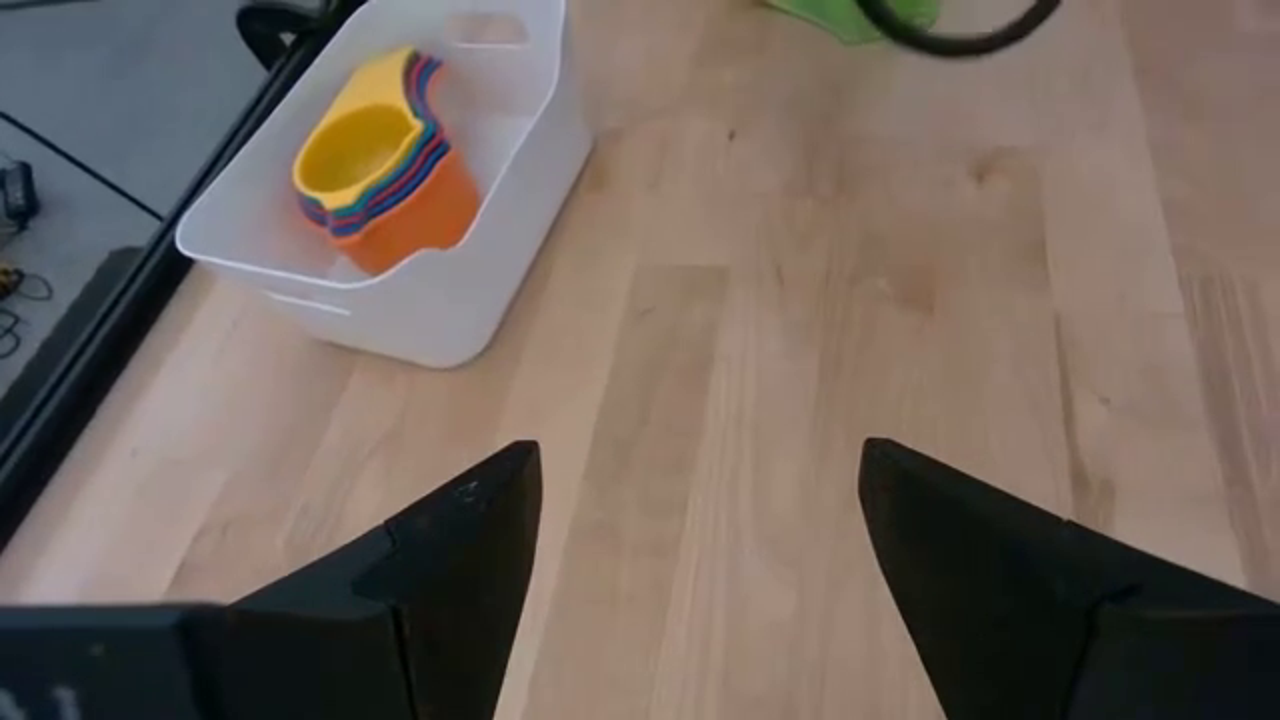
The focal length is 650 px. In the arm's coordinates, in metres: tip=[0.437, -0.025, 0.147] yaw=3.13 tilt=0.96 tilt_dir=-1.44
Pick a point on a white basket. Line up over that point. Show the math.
White basket: pixel (421, 313)
Going straight down, the gripper lands at: (755, 648)
Offset right in the picture ≈ -0.130 m
Offset up in the picture ≈ 0.133 m
Picture right, in the arm's axes = (cos(yaw), sin(yaw)) = (cos(3.13), sin(3.13)) = (-1.000, 0.012)
Picture up, in the arm's axes = (-sin(yaw), cos(yaw)) = (-0.012, -1.000)
Move = offset right × picture right + offset up × picture up = -0.130 × (-1.000, 0.012) + 0.133 × (-0.012, -1.000) = (0.128, -0.135) m
Goal = tip + move = (0.437, -0.025) + (0.128, -0.135) = (0.565, -0.160) m
Distance to move = √(0.128² + (-0.135)²) = 0.186 m
Lined up before moving (within 0.02 m)? 0.186 ≥ 0.02, so no
